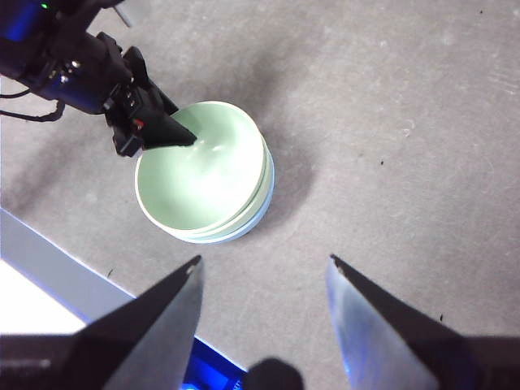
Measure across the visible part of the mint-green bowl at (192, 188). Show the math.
Actual size ≈ 13.6 cm
Edge pixels: (158, 225), (246, 113)
Apparent size = sqrt((246 - 158)^2 + (225 - 113)^2) = 142 px
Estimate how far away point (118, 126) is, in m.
0.328
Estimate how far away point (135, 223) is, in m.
0.438
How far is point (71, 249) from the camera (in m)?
0.441
